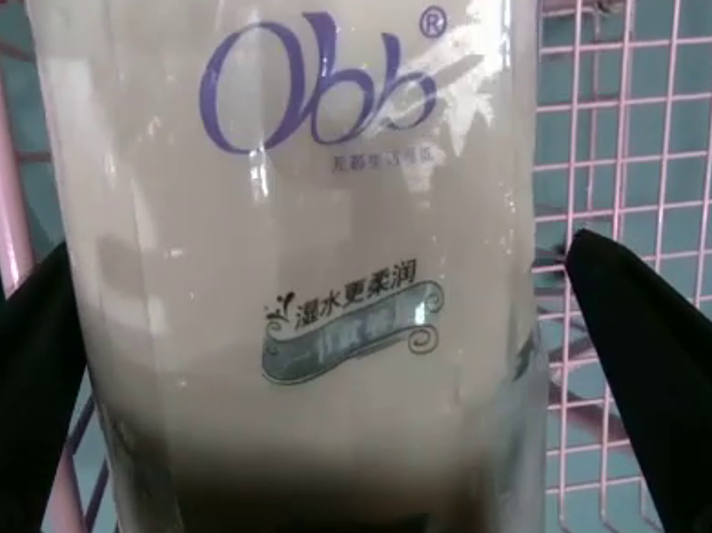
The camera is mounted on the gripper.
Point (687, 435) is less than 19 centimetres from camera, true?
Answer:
Yes.
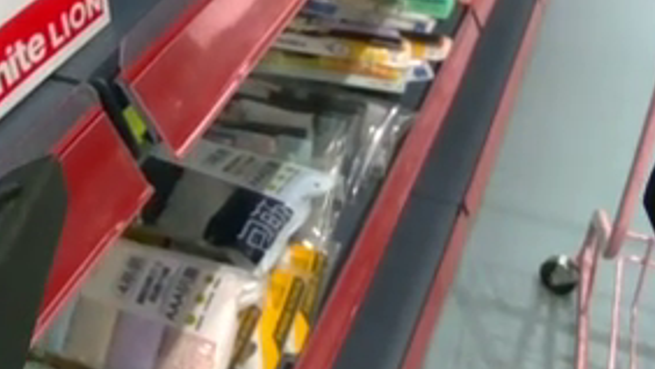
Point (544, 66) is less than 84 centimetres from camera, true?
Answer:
No.
